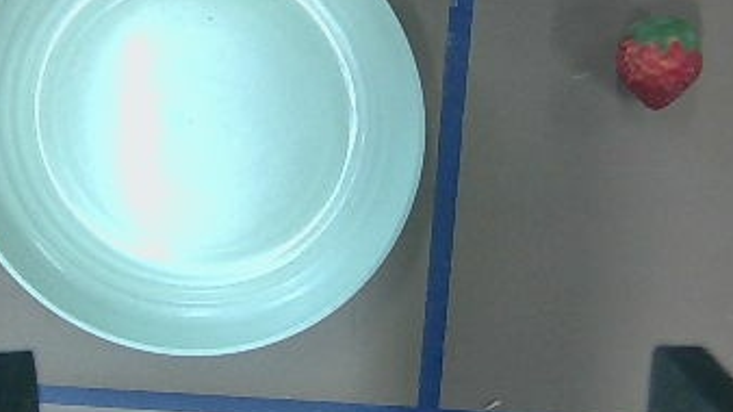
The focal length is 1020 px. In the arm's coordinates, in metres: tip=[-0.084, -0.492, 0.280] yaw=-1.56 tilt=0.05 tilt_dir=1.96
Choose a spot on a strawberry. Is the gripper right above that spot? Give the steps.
Strawberry: pixel (658, 53)
Where the gripper would land: (342, 72)
Offset right in the picture ≈ 0.122 m
Offset up in the picture ≈ 0.010 m
Picture right, in the arm's axes = (cos(yaw), sin(yaw)) = (cos(-1.56), sin(-1.56)) = (0.011, -1.000)
Picture up, in the arm's axes = (-sin(yaw), cos(yaw)) = (1.000, 0.011)
Move = offset right × picture right + offset up × picture up = 0.122 × (0.011, -1.000) + 0.010 × (1.000, 0.011) = (0.011, -0.122) m
New position = tip + move = (-0.084, -0.492) + (0.011, -0.122) = (-0.073, -0.614) m
Distance to move = √(0.011² + (-0.122)²) = 0.122 m
Lined up (within 0.02 m)? 0.122 ≥ 0.02, so no
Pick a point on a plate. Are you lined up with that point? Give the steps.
Plate: pixel (187, 107)
Where the gripper would land: (342, 72)
Offset right in the picture ≈ -0.066 m
Offset up in the picture ≈ -0.015 m
Picture right, in the arm's axes = (cos(yaw), sin(yaw)) = (cos(-1.56), sin(-1.56)) = (0.011, -1.000)
Picture up, in the arm's axes = (-sin(yaw), cos(yaw)) = (1.000, 0.011)
Move = offset right × picture right + offset up × picture up = -0.066 × (0.011, -1.000) + (-0.015) × (1.000, 0.011) = (-0.016, 0.066) m
New position = tip + move = (-0.084, -0.492) + (-0.016, 0.066) = (-0.100, -0.426) m
Distance to move = √((-0.016)² + 0.066²) = 0.068 m
Lined up (within 0.02 m)? 0.068 ≥ 0.02, so no
